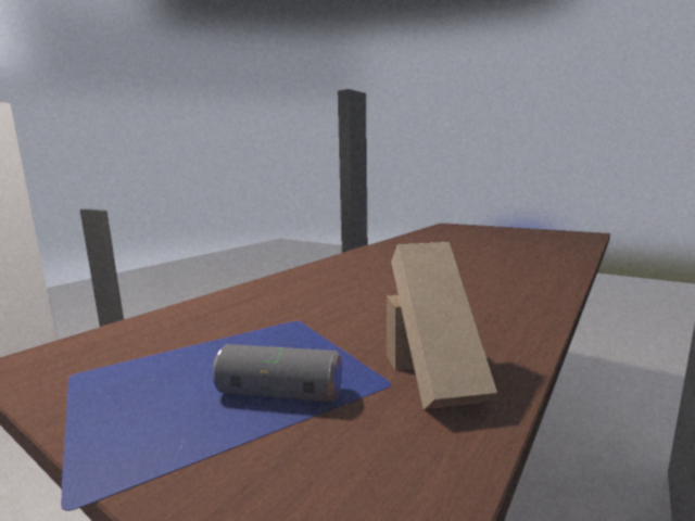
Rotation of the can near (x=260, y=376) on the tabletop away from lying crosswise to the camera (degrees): 10
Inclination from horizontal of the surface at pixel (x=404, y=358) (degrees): 90
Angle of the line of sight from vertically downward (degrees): 77
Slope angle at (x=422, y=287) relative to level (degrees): 44
